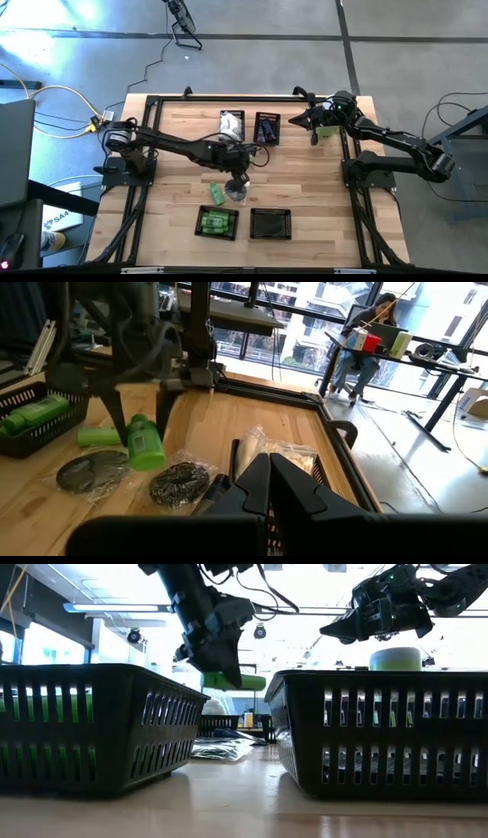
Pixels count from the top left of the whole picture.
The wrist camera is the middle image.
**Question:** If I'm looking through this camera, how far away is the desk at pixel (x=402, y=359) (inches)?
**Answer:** about 86.4 in

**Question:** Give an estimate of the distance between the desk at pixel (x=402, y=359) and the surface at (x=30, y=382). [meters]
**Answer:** about 2.529 m

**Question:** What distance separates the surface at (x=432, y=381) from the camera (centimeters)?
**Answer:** about 354.1 cm

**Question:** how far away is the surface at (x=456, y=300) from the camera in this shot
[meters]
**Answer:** about 3.221 m

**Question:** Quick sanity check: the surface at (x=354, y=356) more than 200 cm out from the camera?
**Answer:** yes

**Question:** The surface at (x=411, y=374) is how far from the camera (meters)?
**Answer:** about 3.511 m

